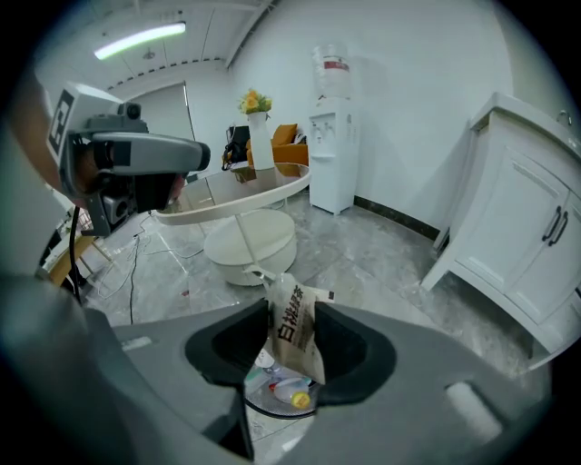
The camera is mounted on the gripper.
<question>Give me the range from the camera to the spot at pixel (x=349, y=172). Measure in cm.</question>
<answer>about 98.1 centimeters</answer>
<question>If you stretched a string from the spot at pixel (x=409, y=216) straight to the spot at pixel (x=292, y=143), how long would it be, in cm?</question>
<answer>about 144.0 centimeters</answer>
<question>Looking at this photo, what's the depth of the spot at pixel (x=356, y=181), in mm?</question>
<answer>about 1092 millimeters</answer>
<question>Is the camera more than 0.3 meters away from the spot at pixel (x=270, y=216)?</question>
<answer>yep</answer>
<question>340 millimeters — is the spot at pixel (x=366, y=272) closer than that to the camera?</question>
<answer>nope</answer>
